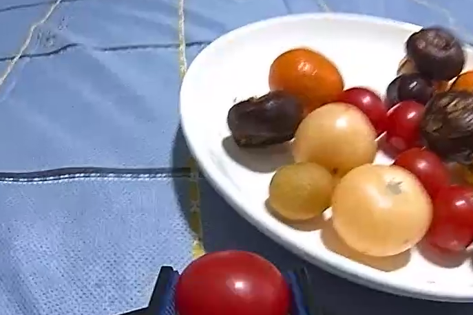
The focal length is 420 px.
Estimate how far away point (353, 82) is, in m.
0.29
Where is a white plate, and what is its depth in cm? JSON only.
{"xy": [365, 47], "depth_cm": 31.0}
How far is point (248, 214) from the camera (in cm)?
15.8
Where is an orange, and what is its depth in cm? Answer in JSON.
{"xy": [307, 75], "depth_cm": 22.7}
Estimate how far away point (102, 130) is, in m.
0.26
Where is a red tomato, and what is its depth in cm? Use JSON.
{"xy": [230, 295], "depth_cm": 10.3}
